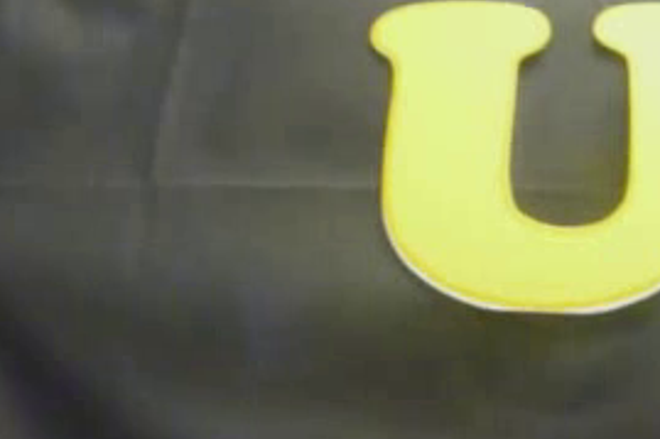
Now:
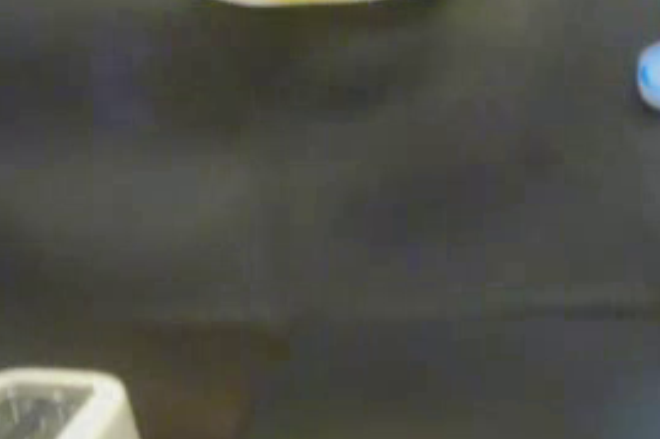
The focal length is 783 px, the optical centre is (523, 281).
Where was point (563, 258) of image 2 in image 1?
out of view
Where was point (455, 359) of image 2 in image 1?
out of view
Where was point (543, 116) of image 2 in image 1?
out of view
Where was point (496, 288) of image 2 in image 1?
out of view
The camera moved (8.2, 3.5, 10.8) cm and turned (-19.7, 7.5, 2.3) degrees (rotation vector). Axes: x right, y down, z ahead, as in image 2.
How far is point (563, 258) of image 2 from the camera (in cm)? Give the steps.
Match in image 1: out of view, so can't triangulate
Estimated depth ≈ 64.2 cm
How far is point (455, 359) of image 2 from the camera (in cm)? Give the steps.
Match in image 1: out of view, so can't triangulate
Estimated depth ≈ 49.2 cm
